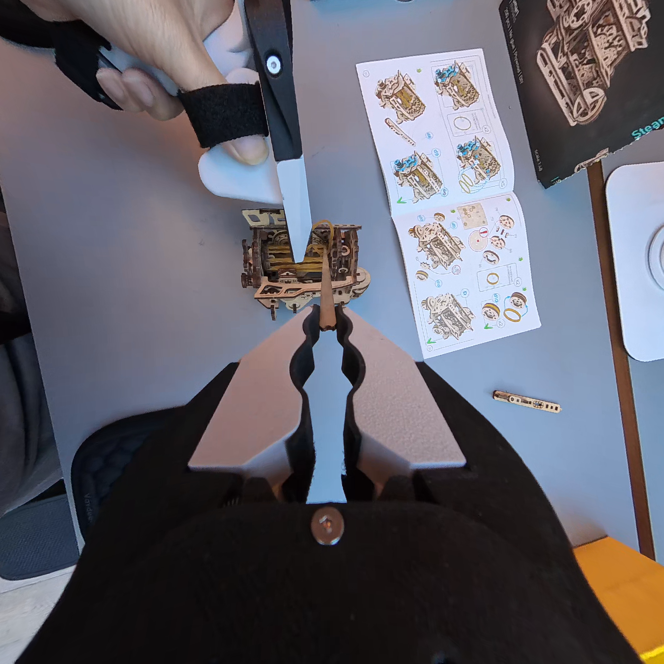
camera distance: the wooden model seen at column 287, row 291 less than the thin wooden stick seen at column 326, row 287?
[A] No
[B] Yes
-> A
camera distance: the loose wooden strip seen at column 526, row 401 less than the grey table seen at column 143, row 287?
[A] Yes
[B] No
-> B
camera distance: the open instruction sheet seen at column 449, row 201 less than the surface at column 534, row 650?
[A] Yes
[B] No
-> B
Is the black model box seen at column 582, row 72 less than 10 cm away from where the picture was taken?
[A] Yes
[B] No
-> B
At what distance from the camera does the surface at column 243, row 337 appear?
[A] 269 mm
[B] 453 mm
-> A
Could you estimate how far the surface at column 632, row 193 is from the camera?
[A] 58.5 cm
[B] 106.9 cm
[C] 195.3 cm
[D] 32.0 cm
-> D
